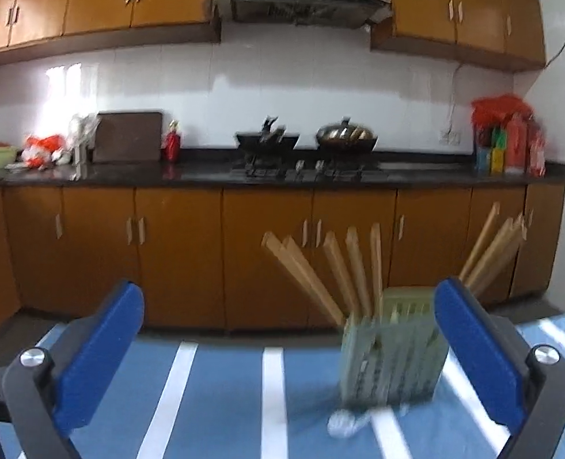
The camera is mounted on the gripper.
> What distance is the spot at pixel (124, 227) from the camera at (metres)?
1.45
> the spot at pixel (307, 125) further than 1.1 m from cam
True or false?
True.
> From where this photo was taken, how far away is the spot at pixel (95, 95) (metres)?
1.81
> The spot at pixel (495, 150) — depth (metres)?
1.85
